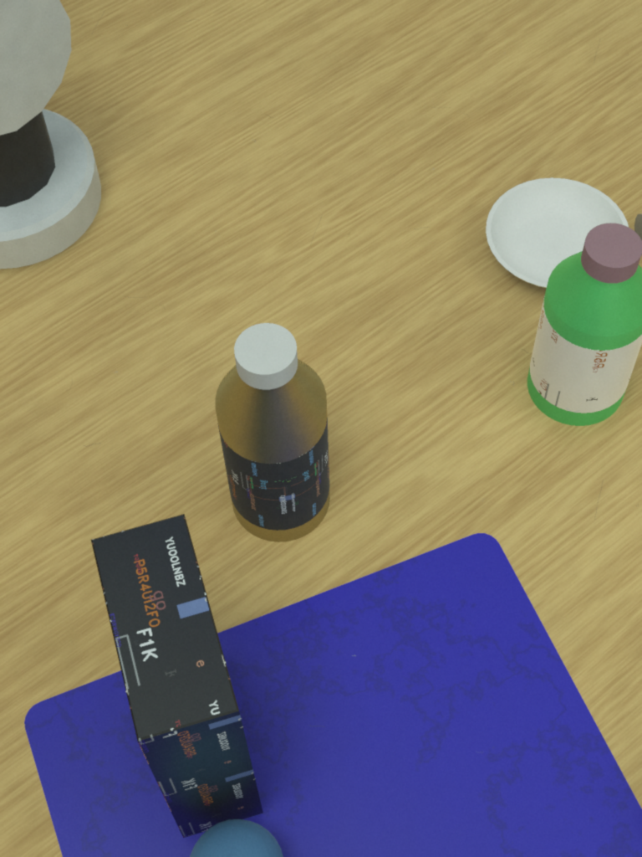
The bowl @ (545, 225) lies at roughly 832 millimeters from the camera.
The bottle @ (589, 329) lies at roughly 678 millimeters from the camera.
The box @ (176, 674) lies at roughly 514 millimeters from the camera.
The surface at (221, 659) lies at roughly 517 millimeters from the camera.
